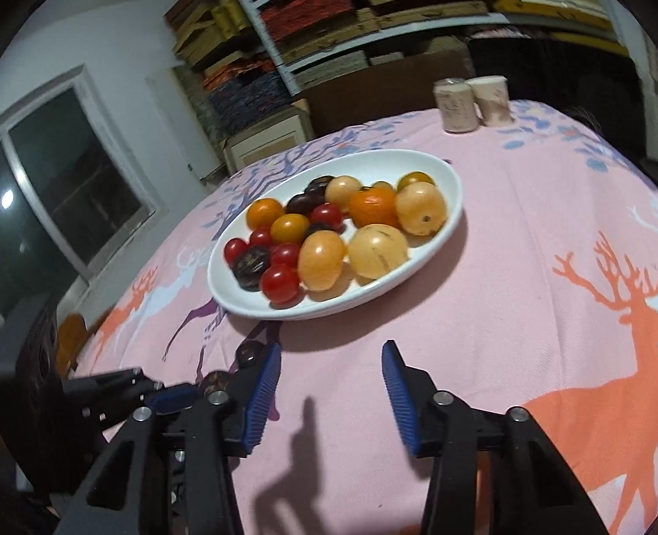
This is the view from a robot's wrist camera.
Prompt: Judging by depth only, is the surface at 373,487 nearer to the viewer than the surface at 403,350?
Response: yep

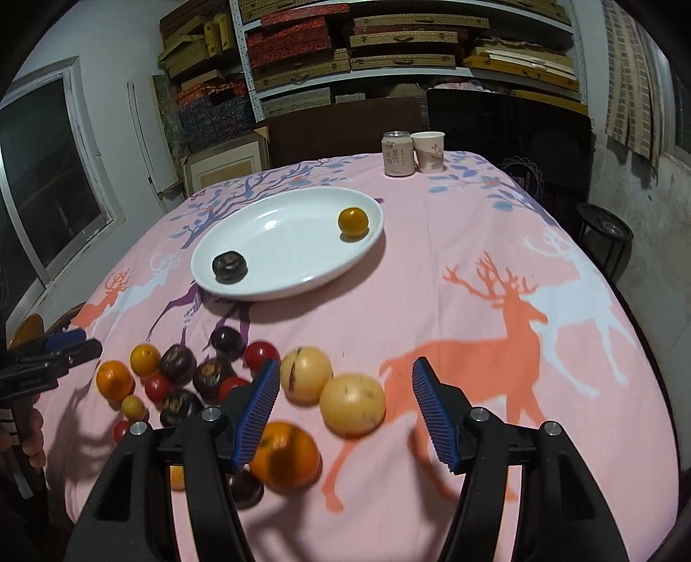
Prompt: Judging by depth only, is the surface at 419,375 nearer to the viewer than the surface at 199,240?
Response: yep

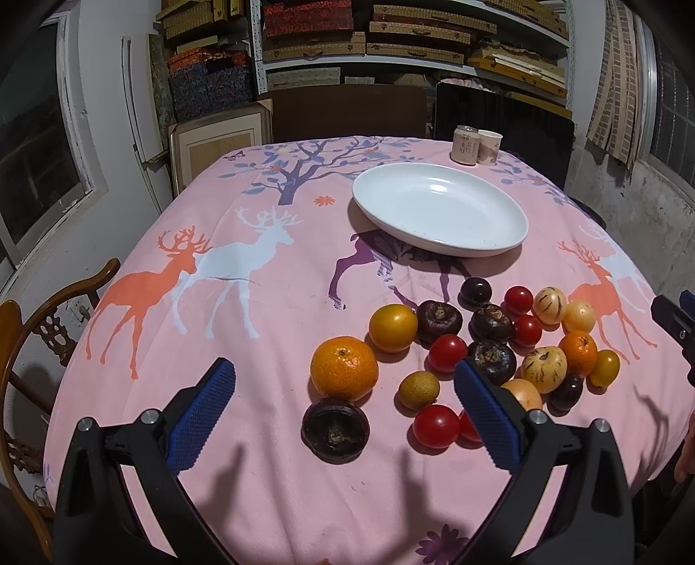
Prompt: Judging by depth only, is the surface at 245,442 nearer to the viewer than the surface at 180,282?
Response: yep

